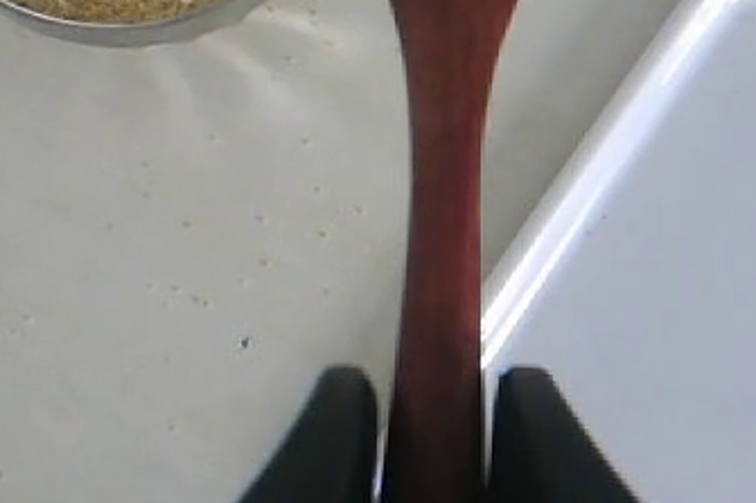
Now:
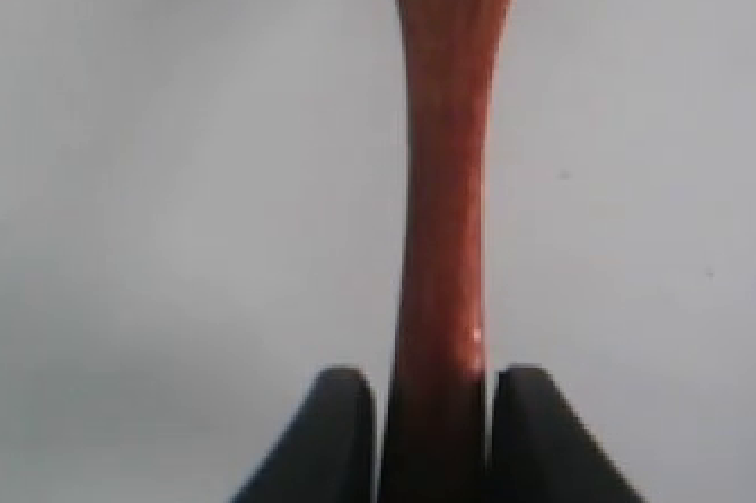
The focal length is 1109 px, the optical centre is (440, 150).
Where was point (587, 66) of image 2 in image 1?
out of view
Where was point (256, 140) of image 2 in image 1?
[724, 454]
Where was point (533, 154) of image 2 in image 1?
out of view
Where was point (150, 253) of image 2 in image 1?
[670, 481]
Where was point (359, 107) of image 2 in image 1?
out of view
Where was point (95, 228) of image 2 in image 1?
[653, 463]
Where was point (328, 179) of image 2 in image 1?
[747, 480]
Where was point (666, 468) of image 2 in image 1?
out of view
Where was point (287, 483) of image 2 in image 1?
on the gripper
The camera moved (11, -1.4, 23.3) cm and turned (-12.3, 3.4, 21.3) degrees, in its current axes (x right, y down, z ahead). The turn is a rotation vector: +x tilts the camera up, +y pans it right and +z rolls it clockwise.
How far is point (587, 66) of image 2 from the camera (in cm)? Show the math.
Match in image 1: out of view, so can't triangulate
Depth ≈ 14.4 cm
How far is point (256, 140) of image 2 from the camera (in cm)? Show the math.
Match in image 1: (724, 454)
Lens distortion: small
Corrected for the turn = (724, 454) rotated by (12.3, -3.4, -21.3) degrees = (694, 105)
Shift in x = 694 − 256 = 438 px
Pixels from centre = 694 − 440 = 254 px
Depth = (focal length × move right − pixels from centre × move ahead) / shift = (1109 × 11 − 254 × 23.3) / 438 = (12199 − 5918.2) / 438 = 6280.8 / 438 = 14.3 cm
